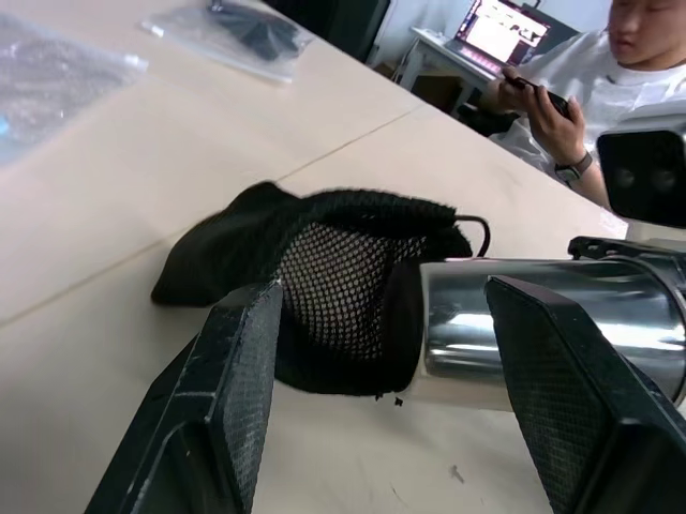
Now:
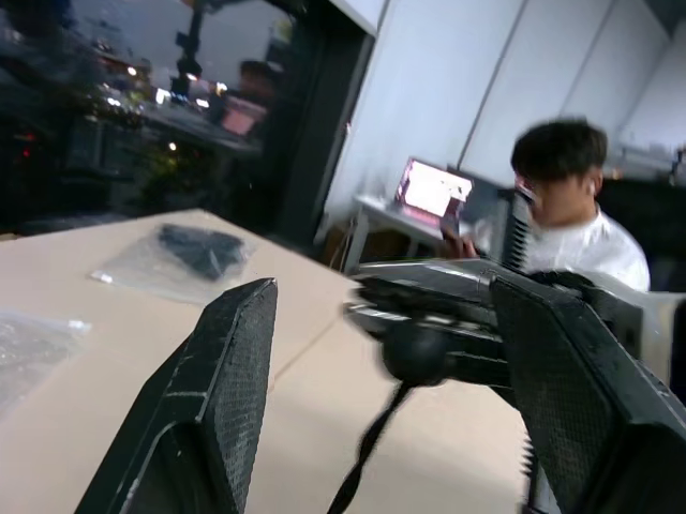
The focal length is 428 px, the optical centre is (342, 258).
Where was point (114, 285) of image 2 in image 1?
[165, 39]
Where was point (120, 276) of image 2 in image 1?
[172, 32]
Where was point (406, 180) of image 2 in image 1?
[472, 16]
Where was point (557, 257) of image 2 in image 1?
[634, 108]
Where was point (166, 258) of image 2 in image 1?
[215, 25]
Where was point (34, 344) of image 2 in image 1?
[91, 67]
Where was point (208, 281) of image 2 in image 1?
[262, 58]
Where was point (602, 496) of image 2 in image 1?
on the gripper
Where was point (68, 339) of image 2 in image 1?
[125, 73]
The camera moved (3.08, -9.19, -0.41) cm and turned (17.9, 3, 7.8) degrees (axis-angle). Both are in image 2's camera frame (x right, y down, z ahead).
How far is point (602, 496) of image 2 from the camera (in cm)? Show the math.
In image 1: it moves with the camera, so can't triangulate
Depth ≈ 6.3 cm
